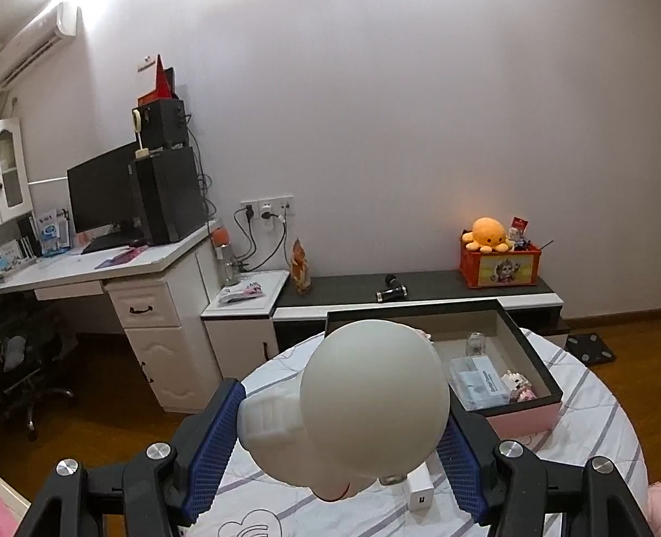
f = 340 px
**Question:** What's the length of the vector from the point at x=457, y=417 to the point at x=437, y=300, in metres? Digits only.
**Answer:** 1.24

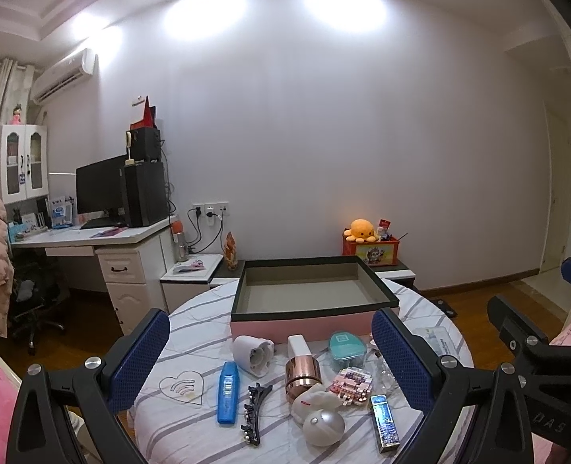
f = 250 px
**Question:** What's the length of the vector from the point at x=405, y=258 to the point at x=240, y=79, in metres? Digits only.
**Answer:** 1.70

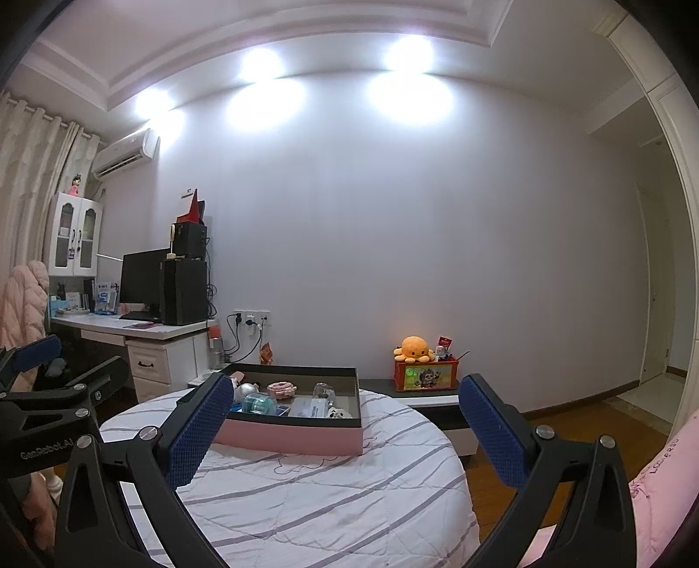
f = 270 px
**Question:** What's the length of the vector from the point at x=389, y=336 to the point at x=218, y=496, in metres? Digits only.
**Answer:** 1.38

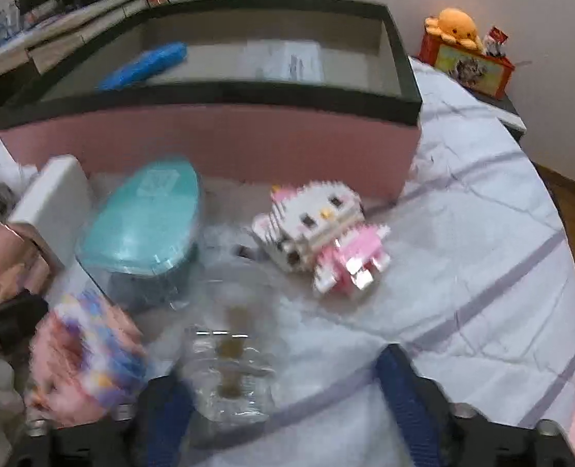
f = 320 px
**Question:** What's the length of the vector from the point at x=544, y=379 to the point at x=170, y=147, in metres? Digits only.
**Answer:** 0.22

